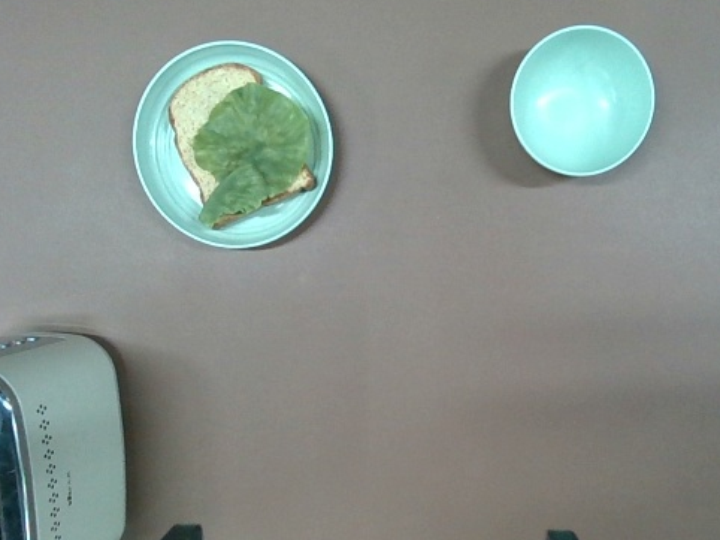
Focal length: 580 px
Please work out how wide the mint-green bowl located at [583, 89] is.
around 13.5cm
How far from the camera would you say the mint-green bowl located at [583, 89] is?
around 57.6cm
